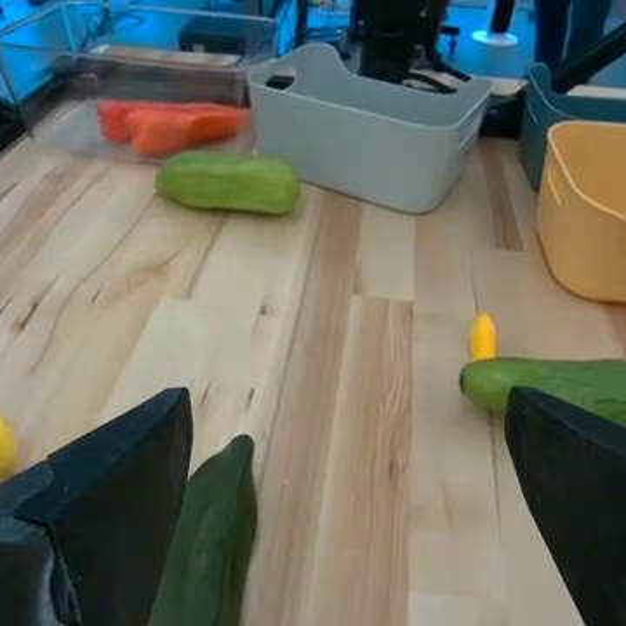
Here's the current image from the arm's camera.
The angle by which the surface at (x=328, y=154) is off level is 83 deg.
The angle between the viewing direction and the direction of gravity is 48 deg.
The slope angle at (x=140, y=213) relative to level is 0 deg.
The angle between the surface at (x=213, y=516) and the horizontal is 10 deg.
